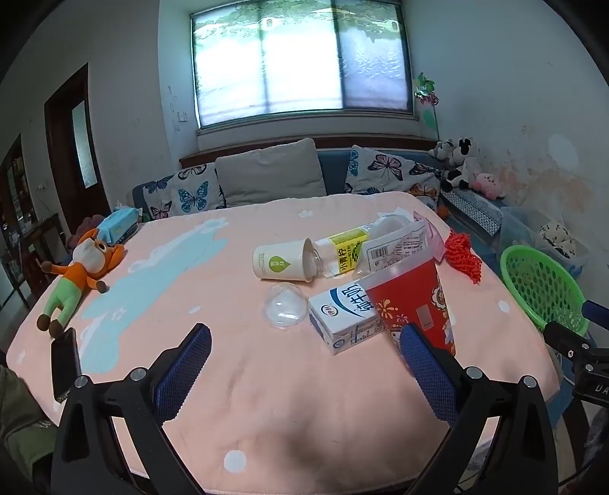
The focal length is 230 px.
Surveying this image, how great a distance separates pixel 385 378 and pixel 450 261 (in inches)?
9.84

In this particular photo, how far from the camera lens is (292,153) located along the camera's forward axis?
119.6 centimetres

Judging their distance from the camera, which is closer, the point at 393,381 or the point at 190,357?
the point at 190,357

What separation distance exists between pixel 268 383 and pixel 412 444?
0.160 metres

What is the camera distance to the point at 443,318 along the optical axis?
0.183m

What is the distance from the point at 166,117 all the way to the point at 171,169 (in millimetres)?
409

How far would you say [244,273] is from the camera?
39.8 cm

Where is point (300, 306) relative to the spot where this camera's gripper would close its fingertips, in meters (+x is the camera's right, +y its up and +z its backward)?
(-0.005, -0.029, -0.186)

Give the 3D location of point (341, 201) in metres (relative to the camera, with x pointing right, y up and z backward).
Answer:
(0.108, 0.163, -0.649)

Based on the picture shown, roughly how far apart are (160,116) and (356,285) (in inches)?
68.51

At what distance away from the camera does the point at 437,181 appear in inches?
47.81

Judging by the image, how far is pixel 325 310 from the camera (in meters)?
0.255

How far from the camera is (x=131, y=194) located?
1.338 metres

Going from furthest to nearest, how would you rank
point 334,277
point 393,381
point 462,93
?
point 462,93
point 334,277
point 393,381

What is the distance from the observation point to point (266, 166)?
1.207 meters

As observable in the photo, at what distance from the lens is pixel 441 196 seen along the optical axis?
1264 mm

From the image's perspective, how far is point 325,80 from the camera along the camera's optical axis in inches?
64.46

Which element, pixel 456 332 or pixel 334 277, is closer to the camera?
pixel 456 332

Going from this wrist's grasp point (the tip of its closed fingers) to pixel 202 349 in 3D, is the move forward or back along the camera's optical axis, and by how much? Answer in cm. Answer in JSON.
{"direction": "back", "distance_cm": 3.3}

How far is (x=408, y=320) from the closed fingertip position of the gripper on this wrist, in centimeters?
11.1

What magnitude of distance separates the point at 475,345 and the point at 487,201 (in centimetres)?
111.6

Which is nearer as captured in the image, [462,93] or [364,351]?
[364,351]

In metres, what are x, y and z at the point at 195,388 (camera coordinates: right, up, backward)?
(-0.122, -0.144, -0.214)

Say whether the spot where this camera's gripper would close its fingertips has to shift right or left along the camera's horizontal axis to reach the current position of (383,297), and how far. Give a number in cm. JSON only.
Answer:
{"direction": "right", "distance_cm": 7.1}

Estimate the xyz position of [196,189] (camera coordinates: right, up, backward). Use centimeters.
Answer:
(-63.8, 41.7, -124.7)

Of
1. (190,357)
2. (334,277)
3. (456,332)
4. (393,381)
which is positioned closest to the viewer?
(190,357)

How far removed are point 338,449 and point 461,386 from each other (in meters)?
0.159
